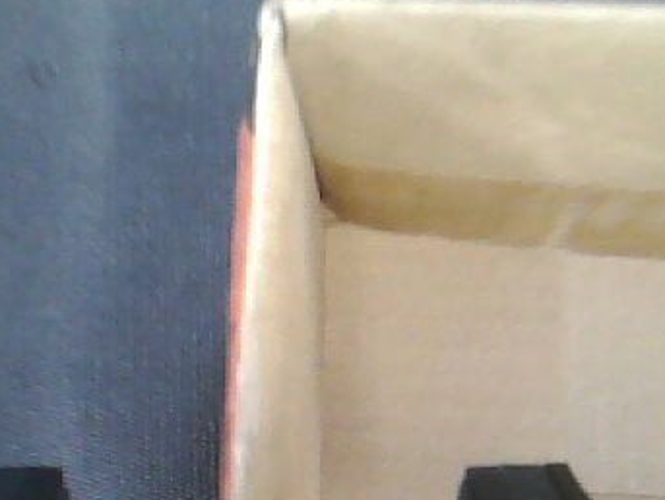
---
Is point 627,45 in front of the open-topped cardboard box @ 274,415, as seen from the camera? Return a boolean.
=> false
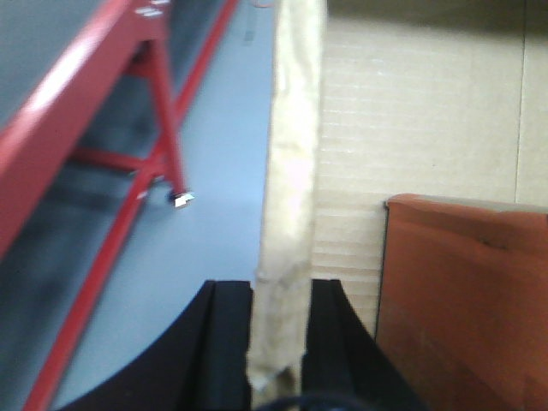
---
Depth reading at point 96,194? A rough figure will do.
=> 1.07 m
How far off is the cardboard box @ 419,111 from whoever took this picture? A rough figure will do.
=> 0.27 m
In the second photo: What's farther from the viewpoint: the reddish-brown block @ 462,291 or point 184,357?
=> the reddish-brown block @ 462,291
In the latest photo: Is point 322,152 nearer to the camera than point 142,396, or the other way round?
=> point 142,396
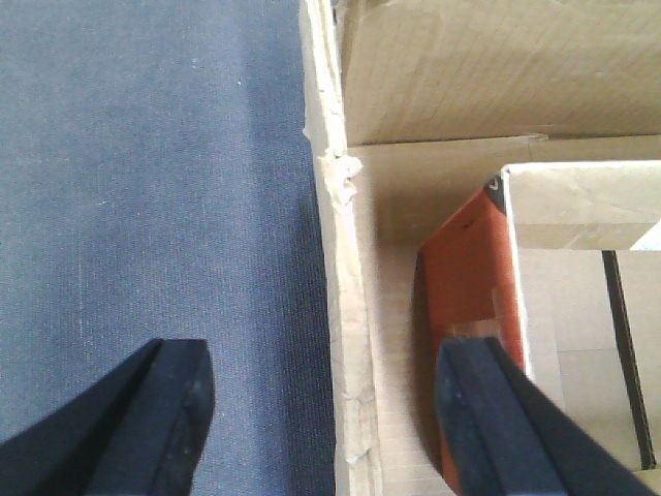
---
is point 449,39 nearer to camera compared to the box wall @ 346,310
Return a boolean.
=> false
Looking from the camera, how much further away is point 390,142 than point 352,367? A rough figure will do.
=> 0.21 m
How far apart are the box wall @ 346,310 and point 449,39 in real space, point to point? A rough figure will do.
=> 0.15 m
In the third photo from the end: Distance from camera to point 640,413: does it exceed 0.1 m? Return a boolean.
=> true
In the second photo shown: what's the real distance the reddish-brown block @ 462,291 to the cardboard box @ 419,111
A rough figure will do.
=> 0.12 m
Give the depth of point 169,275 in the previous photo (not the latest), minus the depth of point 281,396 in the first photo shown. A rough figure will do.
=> 0.90 m
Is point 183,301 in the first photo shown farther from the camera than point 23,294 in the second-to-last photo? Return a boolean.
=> false
